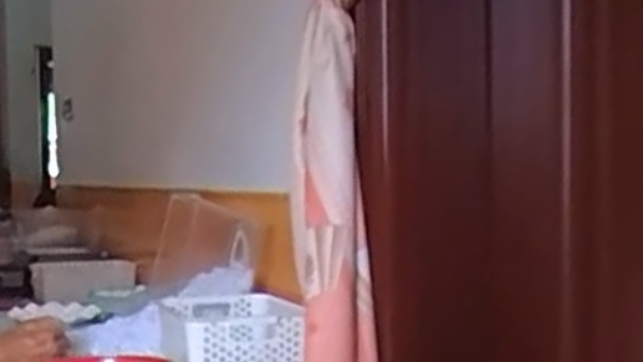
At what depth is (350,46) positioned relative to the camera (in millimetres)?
1300

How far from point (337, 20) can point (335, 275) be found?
36.6 cm

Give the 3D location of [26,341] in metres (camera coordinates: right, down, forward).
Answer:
(-0.494, 0.269, 1.504)

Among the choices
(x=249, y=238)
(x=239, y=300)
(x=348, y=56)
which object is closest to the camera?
(x=348, y=56)

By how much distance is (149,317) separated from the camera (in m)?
1.709

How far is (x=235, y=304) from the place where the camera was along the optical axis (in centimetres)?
156.8

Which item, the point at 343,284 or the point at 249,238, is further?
the point at 249,238

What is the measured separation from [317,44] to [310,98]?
0.083 metres

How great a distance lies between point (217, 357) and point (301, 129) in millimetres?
359

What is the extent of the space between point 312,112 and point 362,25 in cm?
14.3

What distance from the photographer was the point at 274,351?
132.3cm

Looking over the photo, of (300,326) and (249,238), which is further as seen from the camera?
(249,238)

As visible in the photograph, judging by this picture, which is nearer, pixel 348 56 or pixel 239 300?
pixel 348 56

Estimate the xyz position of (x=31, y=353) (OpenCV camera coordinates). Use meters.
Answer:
(-0.482, 0.287, 1.493)

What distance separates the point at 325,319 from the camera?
1.304 meters

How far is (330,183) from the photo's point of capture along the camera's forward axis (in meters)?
1.290

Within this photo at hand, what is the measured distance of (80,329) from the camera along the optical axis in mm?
1808

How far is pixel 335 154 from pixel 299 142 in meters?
0.099

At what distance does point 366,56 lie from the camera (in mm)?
1340

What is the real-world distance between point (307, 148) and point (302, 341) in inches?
11.35

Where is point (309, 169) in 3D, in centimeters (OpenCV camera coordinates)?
(-1.8, -1.6, 129.3)

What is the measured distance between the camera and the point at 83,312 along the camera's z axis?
6.205 feet

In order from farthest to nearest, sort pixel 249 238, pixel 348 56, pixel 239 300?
pixel 249 238 > pixel 239 300 > pixel 348 56
